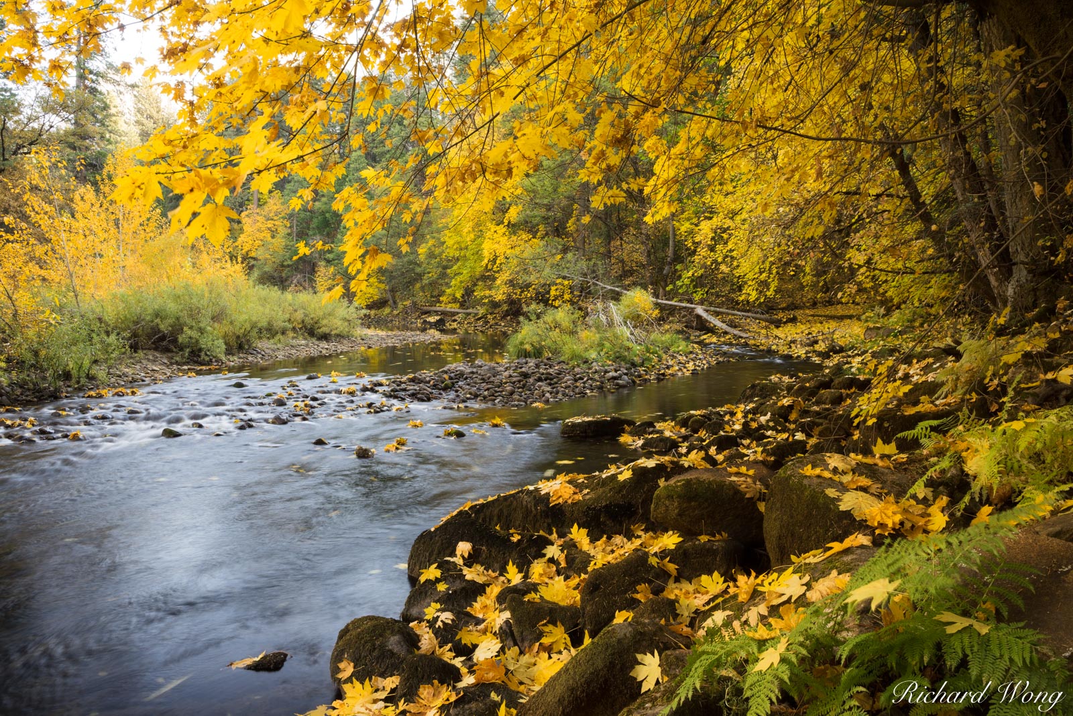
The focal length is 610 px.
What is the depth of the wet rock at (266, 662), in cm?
385.9
